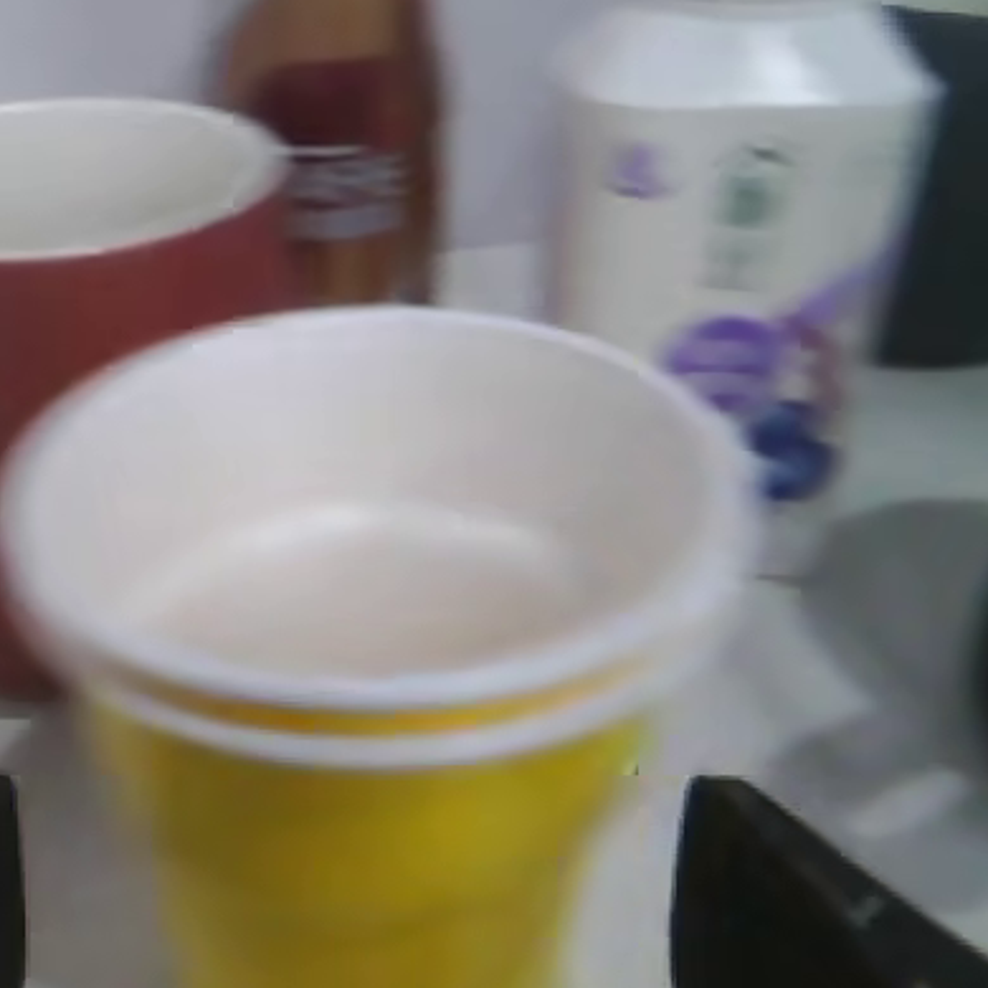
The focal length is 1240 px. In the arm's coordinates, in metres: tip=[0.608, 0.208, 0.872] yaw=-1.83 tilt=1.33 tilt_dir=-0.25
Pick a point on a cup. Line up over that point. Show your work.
Cup: pixel (366, 728)
Spot straight below the gripper: (337, 979)
Gap right in the image ≈ 0.003 m
Gap up in the image ≈ -0.007 m, ignoring height (the point only appears above the landing spot because of the viewpoint)
Image right, in the arm's axes = (cos(yaw), sin(yaw)) = (cos(-1.83), sin(-1.83)) = (-0.256, -0.967)
Image up, in the arm's axes = (-sin(yaw), cos(yaw)) = (0.967, -0.256)
Move = gap right × image right + gap up × image up = 0.003 × (-0.256, -0.967) + (-0.007) × (0.967, -0.256) = (-0.008, -0.001) m
Target = tip + move = (0.608, 0.208) + (-0.008, -0.001) = (0.600, 0.207) m
Distance to move = √((-0.008)² + (-0.001)²) = 0.008 m
Lined up before moving (within 0.02 m)? 0.008 < 0.02, so yes
